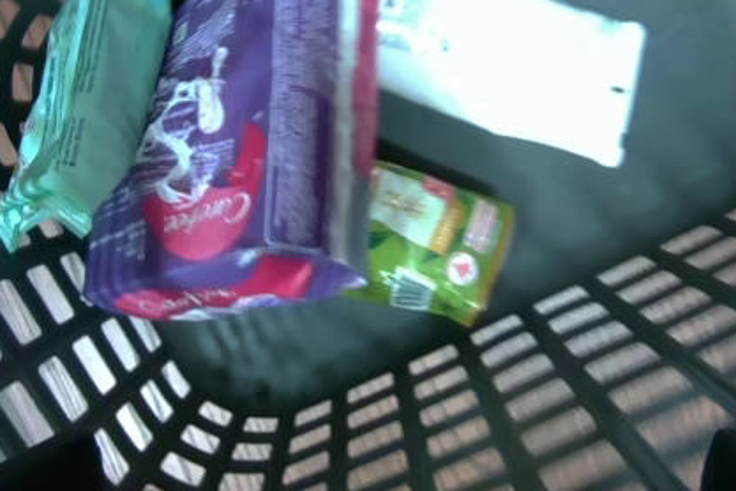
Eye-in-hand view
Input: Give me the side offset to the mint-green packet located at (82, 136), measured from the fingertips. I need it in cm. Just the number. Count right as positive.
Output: -10.5
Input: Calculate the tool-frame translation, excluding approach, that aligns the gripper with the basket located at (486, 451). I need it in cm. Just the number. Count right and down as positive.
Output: (3.8, 9.6)
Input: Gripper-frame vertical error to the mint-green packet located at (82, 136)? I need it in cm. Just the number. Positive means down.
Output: -2.4
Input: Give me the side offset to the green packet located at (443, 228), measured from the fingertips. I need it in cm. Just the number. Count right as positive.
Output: 2.4
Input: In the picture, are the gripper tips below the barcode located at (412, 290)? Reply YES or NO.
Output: YES.
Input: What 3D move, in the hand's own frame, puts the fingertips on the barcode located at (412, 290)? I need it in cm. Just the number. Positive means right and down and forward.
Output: (1.0, 6.2, 17.0)
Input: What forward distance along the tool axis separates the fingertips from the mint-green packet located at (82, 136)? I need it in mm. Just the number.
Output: 122
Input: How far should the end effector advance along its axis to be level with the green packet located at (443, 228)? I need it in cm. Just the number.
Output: 17.2
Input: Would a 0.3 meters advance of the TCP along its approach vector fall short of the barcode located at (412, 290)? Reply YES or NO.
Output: NO.
